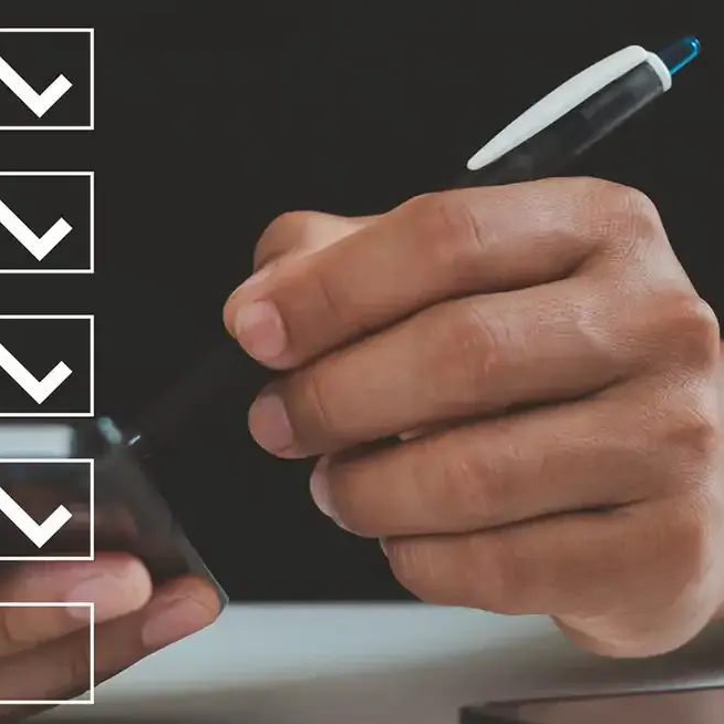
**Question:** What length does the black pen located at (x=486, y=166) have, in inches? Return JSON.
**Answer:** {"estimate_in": 6.2}

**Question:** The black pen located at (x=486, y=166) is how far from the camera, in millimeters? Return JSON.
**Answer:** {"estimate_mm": 564}

